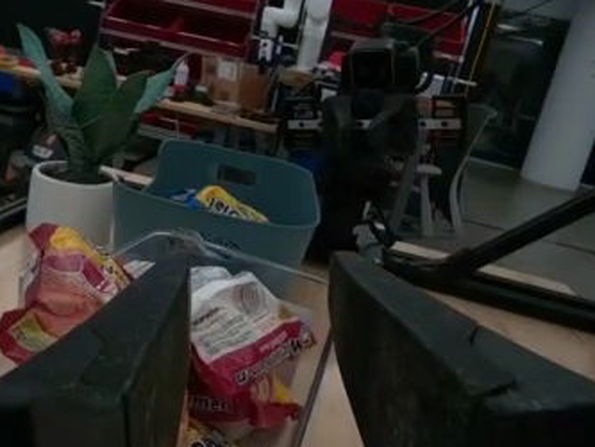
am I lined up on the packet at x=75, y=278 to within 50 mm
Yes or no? no
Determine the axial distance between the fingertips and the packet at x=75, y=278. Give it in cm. about 15.1 cm
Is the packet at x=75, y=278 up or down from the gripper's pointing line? down
